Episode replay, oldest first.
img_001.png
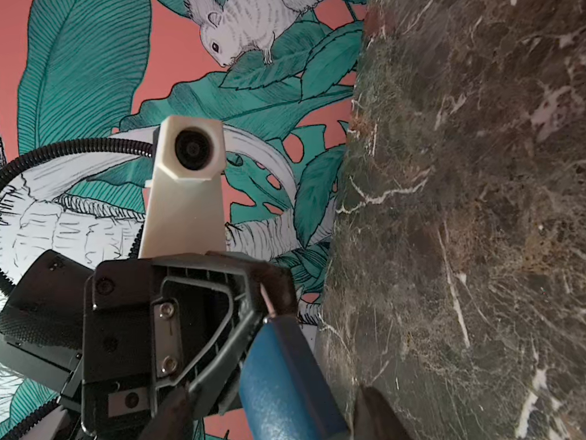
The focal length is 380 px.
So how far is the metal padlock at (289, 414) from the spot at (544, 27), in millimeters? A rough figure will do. 241
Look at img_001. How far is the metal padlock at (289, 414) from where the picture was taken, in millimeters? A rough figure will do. 102
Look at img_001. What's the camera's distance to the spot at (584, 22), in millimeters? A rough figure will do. 196
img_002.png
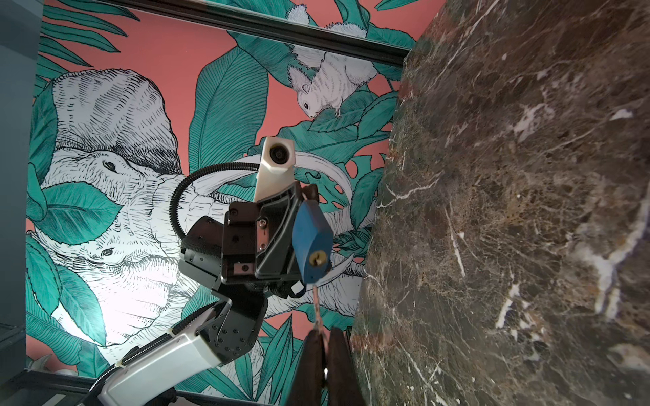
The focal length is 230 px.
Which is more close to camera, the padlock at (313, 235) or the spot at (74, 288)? padlock at (313, 235)
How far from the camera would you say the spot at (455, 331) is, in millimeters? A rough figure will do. 233
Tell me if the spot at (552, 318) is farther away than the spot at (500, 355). no
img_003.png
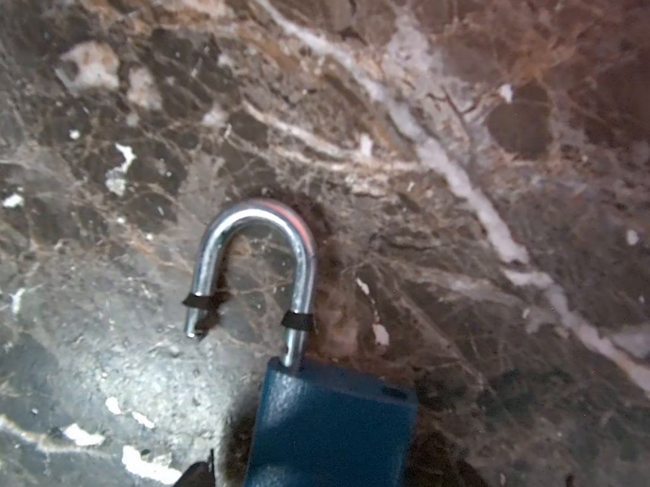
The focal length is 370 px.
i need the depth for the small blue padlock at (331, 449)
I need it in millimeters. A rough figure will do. 85
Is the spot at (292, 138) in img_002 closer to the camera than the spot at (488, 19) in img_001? no
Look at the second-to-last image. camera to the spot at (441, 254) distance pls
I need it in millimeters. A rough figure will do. 279
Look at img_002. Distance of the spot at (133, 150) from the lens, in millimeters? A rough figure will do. 610
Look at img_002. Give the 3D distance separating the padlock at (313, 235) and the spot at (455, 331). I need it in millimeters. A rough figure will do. 205
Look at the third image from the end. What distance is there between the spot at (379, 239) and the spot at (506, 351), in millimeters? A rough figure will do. 203
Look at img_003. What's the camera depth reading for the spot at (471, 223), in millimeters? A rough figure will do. 96
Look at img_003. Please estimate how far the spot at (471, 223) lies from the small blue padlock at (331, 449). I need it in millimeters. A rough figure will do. 62
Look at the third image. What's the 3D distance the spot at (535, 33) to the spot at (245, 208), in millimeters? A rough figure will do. 82
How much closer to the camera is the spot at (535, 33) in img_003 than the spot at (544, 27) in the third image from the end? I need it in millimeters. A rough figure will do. 127
